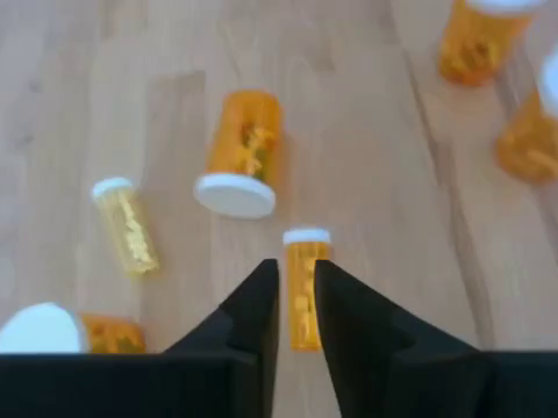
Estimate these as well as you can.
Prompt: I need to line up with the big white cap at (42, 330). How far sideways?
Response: Left: 10.8 cm.

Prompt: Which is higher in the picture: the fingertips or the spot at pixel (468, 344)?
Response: The fingertips.

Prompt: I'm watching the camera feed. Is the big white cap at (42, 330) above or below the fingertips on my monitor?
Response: Below.

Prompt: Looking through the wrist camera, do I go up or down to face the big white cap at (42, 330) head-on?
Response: Down.

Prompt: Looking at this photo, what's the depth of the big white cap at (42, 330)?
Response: 16.5 cm.

